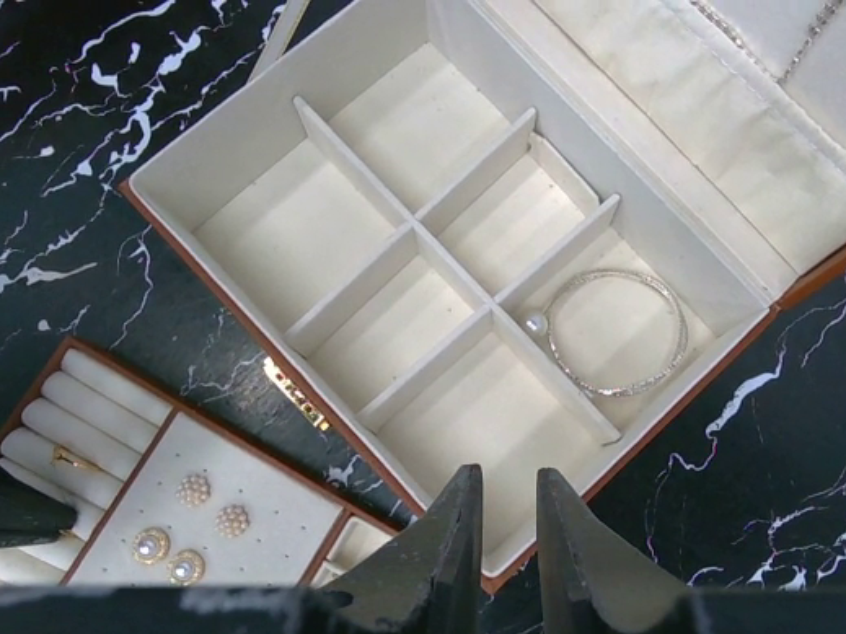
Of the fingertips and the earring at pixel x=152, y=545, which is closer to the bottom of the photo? the earring at pixel x=152, y=545
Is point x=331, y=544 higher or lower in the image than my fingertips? lower
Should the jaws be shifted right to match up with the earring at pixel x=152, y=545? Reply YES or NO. NO
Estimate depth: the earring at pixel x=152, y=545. approximately 281 mm
